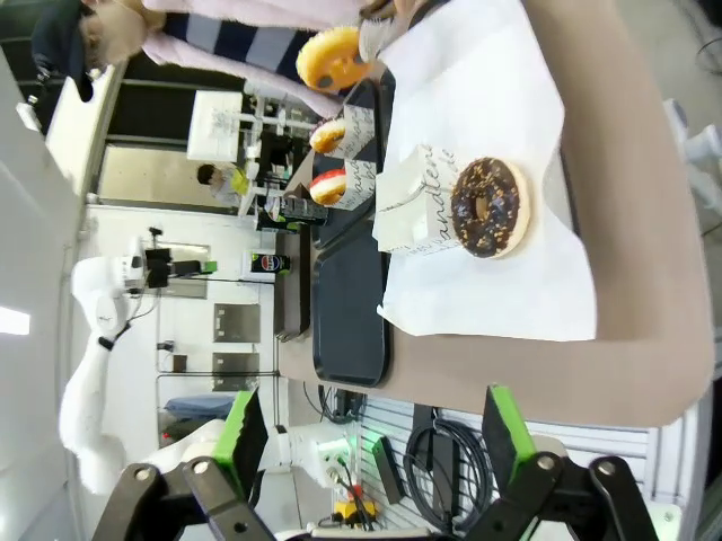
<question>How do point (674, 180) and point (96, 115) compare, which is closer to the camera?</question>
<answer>point (674, 180)</answer>
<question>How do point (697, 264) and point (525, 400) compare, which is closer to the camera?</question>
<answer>point (697, 264)</answer>
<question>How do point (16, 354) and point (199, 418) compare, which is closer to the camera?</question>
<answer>point (16, 354)</answer>
